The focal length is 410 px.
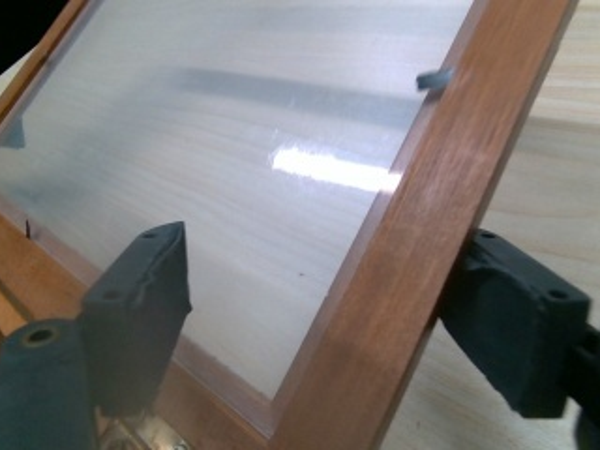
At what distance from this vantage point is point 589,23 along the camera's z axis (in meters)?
0.201

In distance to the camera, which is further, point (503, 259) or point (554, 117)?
point (554, 117)

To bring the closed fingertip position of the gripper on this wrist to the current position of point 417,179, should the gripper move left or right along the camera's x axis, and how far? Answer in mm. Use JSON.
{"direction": "right", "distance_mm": 21}

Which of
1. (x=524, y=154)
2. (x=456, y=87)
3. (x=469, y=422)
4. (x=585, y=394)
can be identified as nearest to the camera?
(x=585, y=394)

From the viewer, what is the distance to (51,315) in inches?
4.21

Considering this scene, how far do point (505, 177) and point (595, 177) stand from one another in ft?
0.095

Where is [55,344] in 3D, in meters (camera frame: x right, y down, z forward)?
(-0.037, 0.018, 0.060)

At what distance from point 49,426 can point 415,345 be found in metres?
0.057

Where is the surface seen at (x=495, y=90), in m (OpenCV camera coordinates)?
(0.039, -0.027, 0.084)

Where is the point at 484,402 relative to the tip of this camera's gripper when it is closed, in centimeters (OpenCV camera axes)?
(5.2, 4.6, 1.0)

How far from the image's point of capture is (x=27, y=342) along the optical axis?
60mm

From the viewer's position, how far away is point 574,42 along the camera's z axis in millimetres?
196

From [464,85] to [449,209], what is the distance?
0.091ft

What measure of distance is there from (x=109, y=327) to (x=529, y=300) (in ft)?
0.223

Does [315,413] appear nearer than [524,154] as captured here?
Yes

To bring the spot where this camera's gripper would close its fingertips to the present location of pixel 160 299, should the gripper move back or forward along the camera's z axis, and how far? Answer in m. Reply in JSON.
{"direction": "back", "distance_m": 0.035}

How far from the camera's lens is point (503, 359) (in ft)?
0.240

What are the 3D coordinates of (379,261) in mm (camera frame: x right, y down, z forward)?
(15, 7, 80)

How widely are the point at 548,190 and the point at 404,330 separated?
0.114 meters

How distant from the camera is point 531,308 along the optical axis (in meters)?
0.067

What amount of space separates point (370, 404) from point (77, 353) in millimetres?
49

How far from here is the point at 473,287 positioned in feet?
0.255

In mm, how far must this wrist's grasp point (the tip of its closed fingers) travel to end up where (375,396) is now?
48

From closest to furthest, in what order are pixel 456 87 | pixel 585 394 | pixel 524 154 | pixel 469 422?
pixel 585 394, pixel 456 87, pixel 469 422, pixel 524 154

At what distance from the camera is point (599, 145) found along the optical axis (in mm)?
161

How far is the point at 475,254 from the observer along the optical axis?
0.262 feet

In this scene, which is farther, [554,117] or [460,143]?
[554,117]
